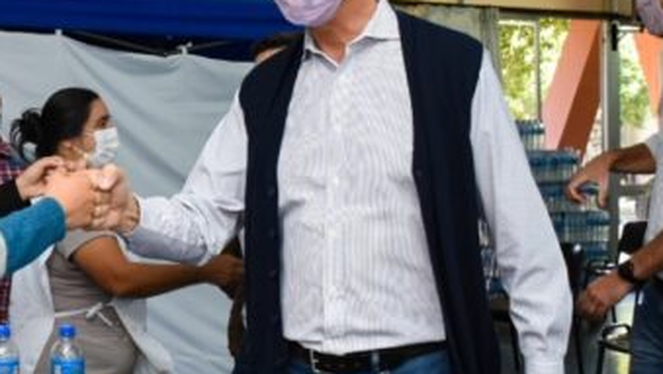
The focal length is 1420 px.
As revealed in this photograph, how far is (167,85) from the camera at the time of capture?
623cm

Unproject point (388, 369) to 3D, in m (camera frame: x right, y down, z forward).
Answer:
(0.09, 0.30, 2.33)

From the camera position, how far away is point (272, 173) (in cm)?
244

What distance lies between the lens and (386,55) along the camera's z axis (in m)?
2.43

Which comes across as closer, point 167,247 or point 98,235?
point 167,247

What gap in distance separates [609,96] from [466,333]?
466 inches

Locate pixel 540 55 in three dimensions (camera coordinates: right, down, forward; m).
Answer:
(1.96, -1.23, 13.61)

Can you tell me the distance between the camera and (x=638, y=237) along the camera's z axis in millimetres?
7725

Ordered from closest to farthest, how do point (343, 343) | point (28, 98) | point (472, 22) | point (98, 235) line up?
point (343, 343) < point (98, 235) < point (28, 98) < point (472, 22)

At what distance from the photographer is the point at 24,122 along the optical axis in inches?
191

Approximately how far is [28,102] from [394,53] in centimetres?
367

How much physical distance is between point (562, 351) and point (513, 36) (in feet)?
37.2

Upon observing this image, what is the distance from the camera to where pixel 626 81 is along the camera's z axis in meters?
14.3

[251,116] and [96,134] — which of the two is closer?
[251,116]

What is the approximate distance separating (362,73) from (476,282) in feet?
1.32

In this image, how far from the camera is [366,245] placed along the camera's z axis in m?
2.36

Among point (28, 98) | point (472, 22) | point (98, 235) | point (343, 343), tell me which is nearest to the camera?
point (343, 343)

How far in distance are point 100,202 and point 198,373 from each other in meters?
4.19

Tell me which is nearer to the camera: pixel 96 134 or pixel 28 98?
pixel 96 134

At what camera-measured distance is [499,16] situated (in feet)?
42.9

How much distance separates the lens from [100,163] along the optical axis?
3.71 m

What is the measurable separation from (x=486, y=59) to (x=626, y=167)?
1850 mm

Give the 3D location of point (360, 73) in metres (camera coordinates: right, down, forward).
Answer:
(0.05, -0.19, 2.43)
